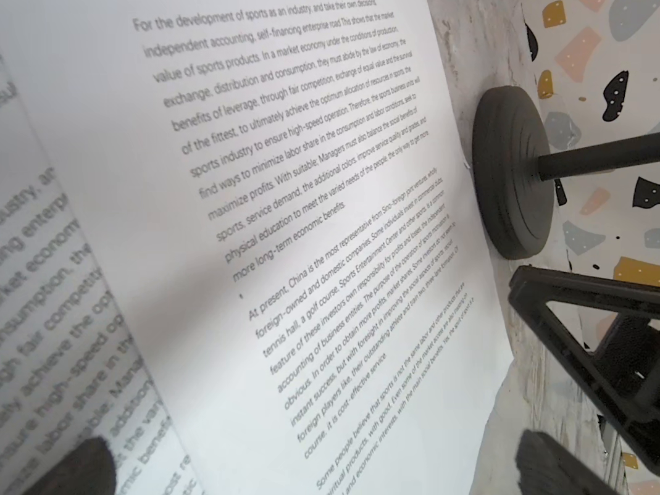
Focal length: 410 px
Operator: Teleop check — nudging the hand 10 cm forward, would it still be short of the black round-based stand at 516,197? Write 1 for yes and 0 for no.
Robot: 1
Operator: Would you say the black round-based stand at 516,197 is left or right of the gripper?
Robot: Hmm, right.
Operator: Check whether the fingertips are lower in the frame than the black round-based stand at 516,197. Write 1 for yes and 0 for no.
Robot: 1.
